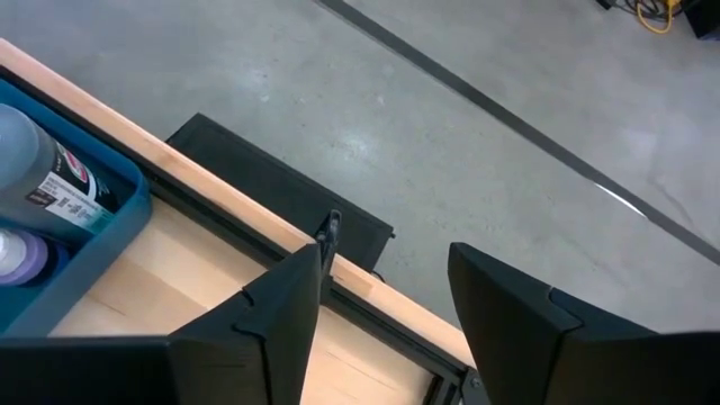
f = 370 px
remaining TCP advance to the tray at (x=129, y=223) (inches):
5.9
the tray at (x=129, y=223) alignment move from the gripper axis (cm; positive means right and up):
(-18.0, -5.5)
